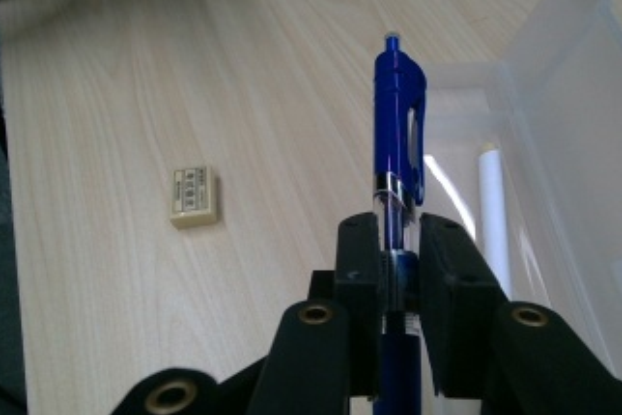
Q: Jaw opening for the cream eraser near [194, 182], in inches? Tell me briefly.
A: In reality, the cream eraser near [194, 182] is 0.9 in wide.
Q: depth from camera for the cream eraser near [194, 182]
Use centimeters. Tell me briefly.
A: The cream eraser near [194, 182] appears at a camera distance of 22.8 cm.
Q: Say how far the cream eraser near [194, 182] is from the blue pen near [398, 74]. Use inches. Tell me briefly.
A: distance from the cream eraser near [194, 182] to the blue pen near [398, 74] is roughly 6.2 in
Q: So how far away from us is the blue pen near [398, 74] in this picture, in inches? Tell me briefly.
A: The estimated depth of the blue pen near [398, 74] from the camera is 4.2 in.
